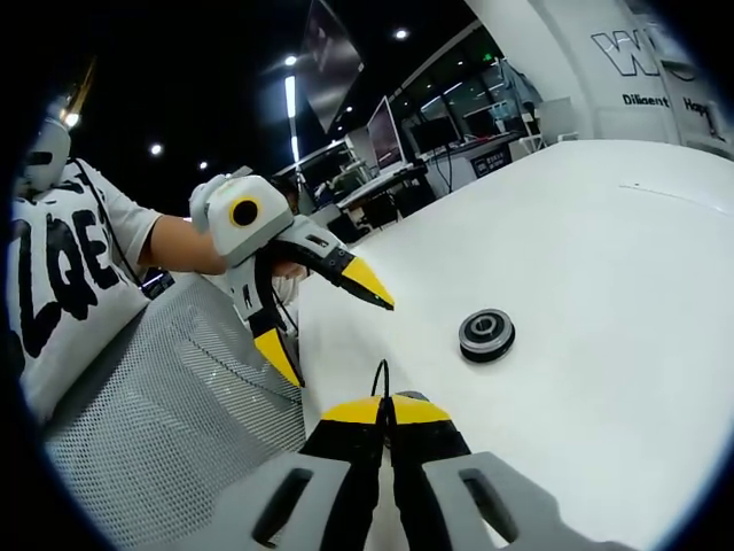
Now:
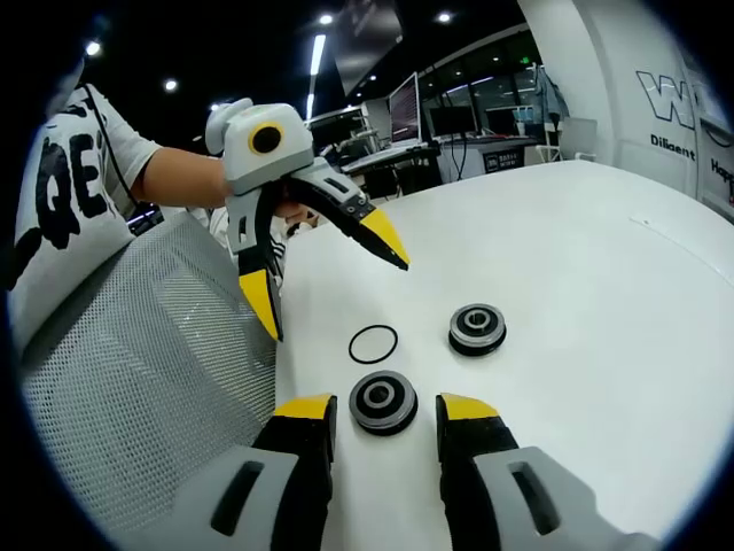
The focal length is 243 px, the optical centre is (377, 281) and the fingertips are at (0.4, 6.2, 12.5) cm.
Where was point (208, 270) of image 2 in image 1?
[225, 326]
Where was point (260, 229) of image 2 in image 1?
[263, 292]
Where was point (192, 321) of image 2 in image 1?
[217, 377]
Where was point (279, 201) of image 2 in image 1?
[273, 263]
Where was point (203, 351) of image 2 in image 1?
[232, 403]
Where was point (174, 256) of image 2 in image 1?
[190, 316]
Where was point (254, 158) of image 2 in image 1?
[238, 232]
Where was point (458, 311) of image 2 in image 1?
[464, 322]
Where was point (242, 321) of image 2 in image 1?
[266, 372]
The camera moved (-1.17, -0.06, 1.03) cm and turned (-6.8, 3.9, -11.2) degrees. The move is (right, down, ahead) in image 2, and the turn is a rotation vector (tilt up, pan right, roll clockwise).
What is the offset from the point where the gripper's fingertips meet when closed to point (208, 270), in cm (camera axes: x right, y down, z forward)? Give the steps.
In image 1: (225, 326)
Lens distortion: too large to triangulate
Depth ~ 22.7 cm
Right of the camera ~ -19.2 cm
Down from the camera ~ -1.3 cm
Offset = (right, down, depth) - fingertips = (-19.2, -1.3, 22.7) - (0.4, 6.2, 12.5) = (-19.6, -7.5, 10.2) cm
Would closing now pinch that exact spot? no
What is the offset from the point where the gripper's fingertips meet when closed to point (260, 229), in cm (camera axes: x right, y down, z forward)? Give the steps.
In image 1: (263, 292)
Lens distortion: too large to triangulate
Depth ~ 17.3 cm
Right of the camera ~ -9.2 cm
Down from the camera ~ -4.1 cm
Offset = (right, down, depth) - fingertips = (-9.2, -4.1, 17.3) - (0.4, 6.2, 12.5) = (-9.6, -10.3, 4.8) cm
Would closing now pinch that exact spot? no
